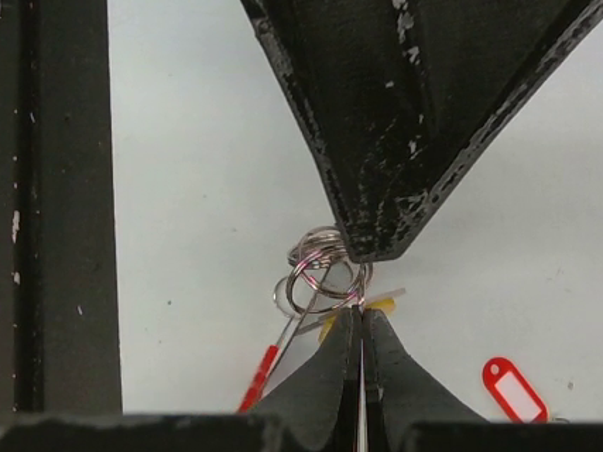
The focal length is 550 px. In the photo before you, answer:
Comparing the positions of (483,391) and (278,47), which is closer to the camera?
(278,47)

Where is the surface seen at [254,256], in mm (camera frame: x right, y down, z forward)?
(-24, 16, 294)

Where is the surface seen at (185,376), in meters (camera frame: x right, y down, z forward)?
(-0.055, 0.073, 0.270)

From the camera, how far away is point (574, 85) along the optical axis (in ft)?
1.23

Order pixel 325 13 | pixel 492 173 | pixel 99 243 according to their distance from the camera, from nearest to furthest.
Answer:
pixel 325 13, pixel 99 243, pixel 492 173

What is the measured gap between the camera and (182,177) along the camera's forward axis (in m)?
0.30

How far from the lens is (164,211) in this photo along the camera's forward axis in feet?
0.96

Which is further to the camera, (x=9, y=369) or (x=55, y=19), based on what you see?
(x=55, y=19)

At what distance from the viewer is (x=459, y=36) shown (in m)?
0.09

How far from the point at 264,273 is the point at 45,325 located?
0.348 ft

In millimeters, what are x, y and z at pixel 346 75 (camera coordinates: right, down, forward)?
(8, -27, 100)

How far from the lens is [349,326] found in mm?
124

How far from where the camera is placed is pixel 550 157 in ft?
1.16

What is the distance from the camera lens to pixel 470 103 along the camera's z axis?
3.81 inches

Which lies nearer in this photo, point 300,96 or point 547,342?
point 300,96

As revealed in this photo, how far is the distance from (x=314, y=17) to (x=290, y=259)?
8.19 inches

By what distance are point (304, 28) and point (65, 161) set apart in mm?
234

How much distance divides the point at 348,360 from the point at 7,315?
0.702 feet

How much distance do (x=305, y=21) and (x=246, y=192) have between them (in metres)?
0.21

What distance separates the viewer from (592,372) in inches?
12.37

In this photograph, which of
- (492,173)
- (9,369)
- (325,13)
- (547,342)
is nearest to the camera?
(325,13)

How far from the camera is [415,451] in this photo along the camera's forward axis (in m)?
0.04

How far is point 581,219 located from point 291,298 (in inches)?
7.87
